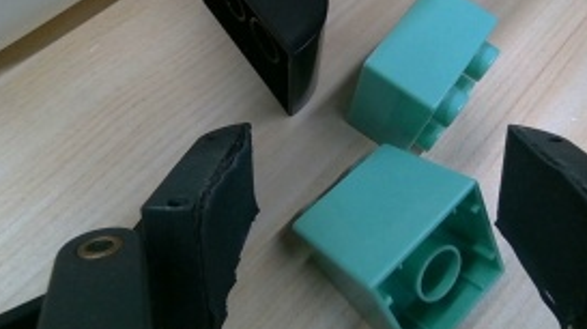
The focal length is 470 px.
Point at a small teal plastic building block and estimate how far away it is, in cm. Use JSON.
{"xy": [394, 229], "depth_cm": 9.4}
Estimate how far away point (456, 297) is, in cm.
10.7
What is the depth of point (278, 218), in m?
0.120
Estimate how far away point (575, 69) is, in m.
0.147
